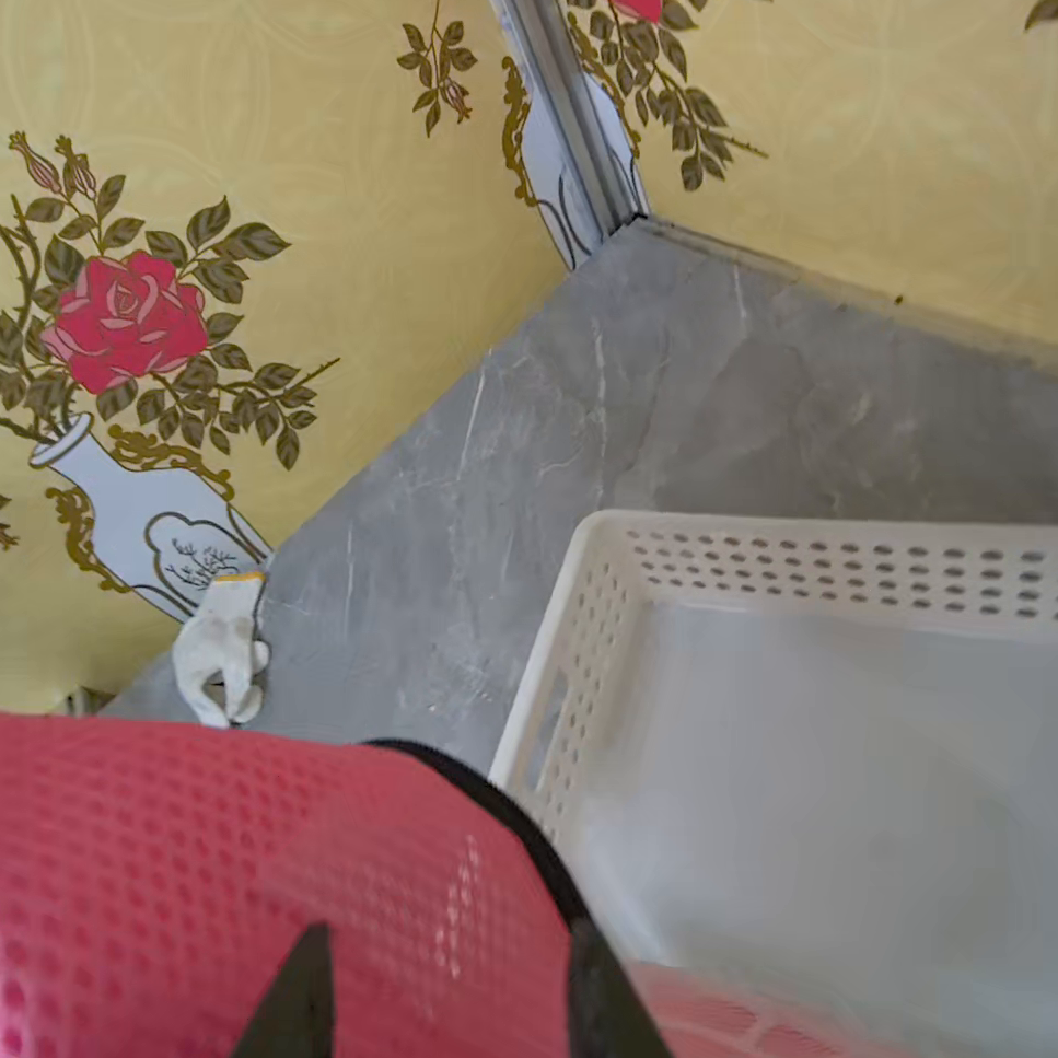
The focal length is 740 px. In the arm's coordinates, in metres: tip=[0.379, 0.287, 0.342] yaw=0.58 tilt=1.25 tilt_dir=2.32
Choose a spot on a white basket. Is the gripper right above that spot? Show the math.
White basket: pixel (1021, 790)
Spot straight below the gripper: (500, 1001)
Gap right in the image ~ 0.146 m
Gap up in the image ~ 0.132 m
Image right, in the arm's axes = (cos(yaw), sin(yaw)) = (cos(0.58), sin(0.58)) = (0.836, 0.548)
Image up, in the arm's axes = (-sin(yaw), cos(yaw)) = (-0.548, 0.836)
Move = gap right * image right + gap up * image up = 0.146 * (0.836, 0.548) + 0.132 * (-0.548, 0.836) = (0.050, 0.190) m
Goal = tip + move = (0.379, 0.287) + (0.050, 0.190) = (0.429, 0.477) m
Distance to move = sqrt(0.050**2 + 0.190**2) = 0.196 m
Lined up (within 0.02 m)? 0.196 >= 0.02, so no
